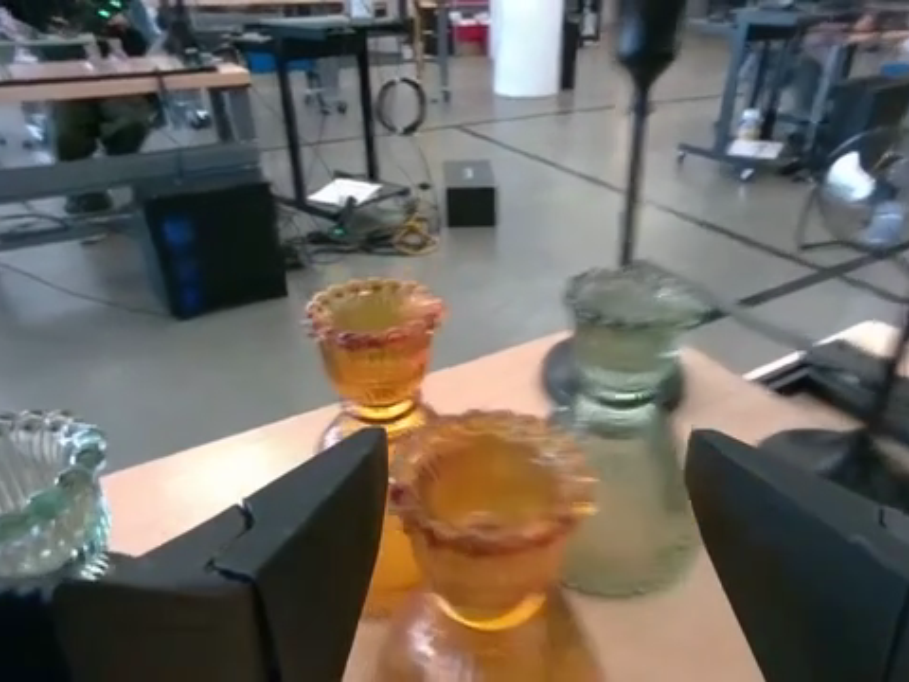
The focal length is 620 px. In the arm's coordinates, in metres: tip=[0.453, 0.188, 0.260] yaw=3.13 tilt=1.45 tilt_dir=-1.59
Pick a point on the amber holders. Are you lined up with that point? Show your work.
Amber holders: at (483, 510)
Spot straight below the gripper: (531, 519)
Offset right in the image ≈ -0.009 m
Offset up in the image ≈ 0.006 m
Image right, in the arm's axes = (cos(yaw), sin(yaw)) = (cos(3.13), sin(3.13)) = (-1.000, 0.012)
Image up, in the arm's axes = (-sin(yaw), cos(yaw)) = (-0.012, -1.000)
Move = offset right · image right + offset up · image up = -0.009 · (-1.000, 0.012) + 0.006 · (-0.012, -1.000) = (0.009, -0.006) m
Goal = tip + move = (0.453, 0.188) + (0.009, -0.006) = (0.462, 0.182) m
Distance to move = √(0.009² + (-0.006)²) = 0.011 m
Lined up (within 0.02 m)? 0.011 < 0.02, so yes
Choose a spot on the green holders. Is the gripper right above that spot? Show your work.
Green holders: at (625, 446)
Spot straight below the gripper: (531, 519)
Offset right in the image ≈ 0.036 m
Offset up in the image ≈ 0.066 m
Image right, in the arm's axes = (cos(yaw), sin(yaw)) = (cos(3.13), sin(3.13)) = (-1.000, 0.012)
Image up, in the arm's axes = (-sin(yaw), cos(yaw)) = (-0.012, -1.000)
Move = offset right · image right + offset up · image up = 0.036 · (-1.000, 0.012) + 0.066 · (-0.012, -1.000) = (-0.037, -0.066) m
Goal = tip + move = (0.453, 0.188) + (-0.037, -0.066) = (0.416, 0.122) m
Distance to move = √((-0.037)² + (-0.066)²) = 0.076 m
Lined up (within 0.02 m)? 0.076 ≥ 0.02, so no
